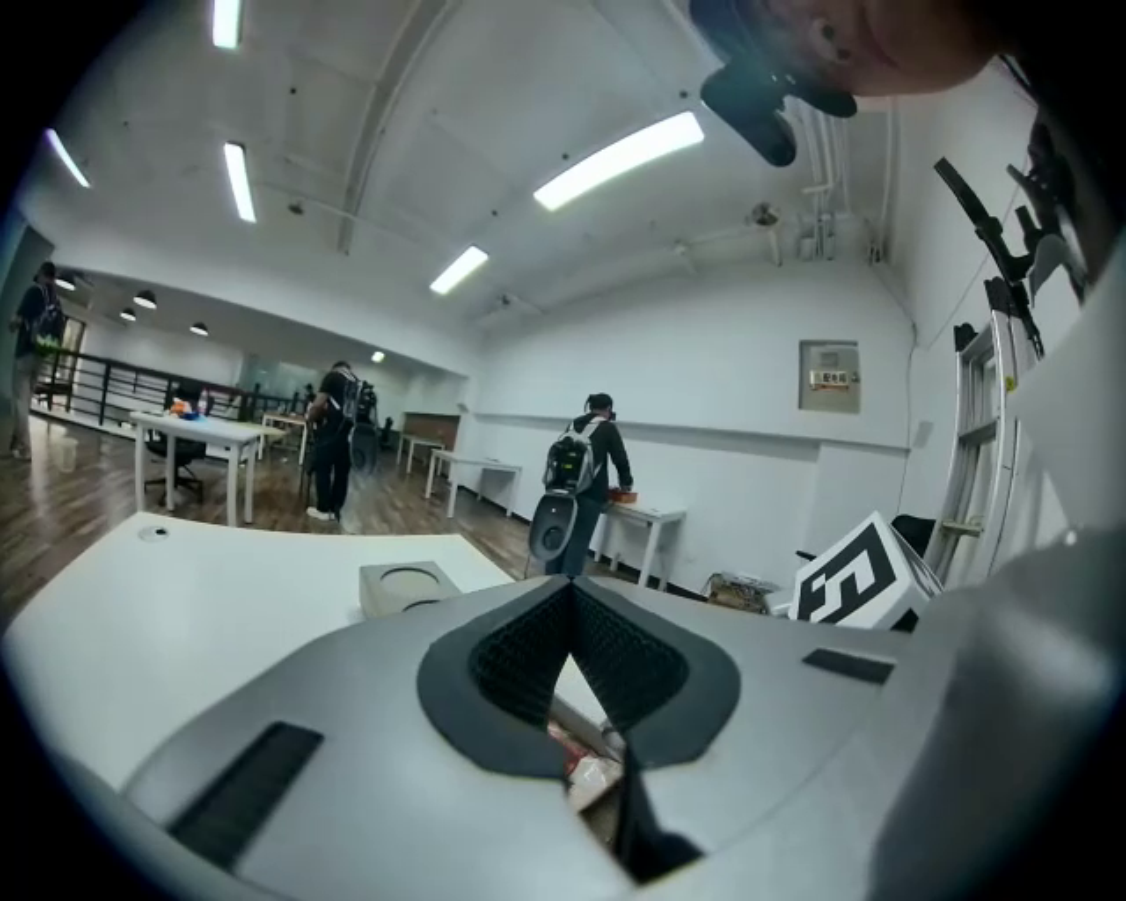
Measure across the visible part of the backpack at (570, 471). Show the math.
Physical size ≈ 40.9 cm
Endpoints: (569, 495), (574, 431)
Size in pixels = √((574 - 569)² + (495 - 431)²) = 64 px
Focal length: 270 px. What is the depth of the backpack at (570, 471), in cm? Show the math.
Distance from the camera = focal length × physical size / size in pixels = 270 × 40.9 / 64 = 172.5 cm
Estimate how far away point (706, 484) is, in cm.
202.7
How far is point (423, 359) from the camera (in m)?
3.857
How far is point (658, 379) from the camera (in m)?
2.342
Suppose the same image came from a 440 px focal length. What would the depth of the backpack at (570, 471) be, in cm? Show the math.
Distance from the camera = focal length × physical size / size in pixels = 440 × 40.9 / 64 = 281.2 cm
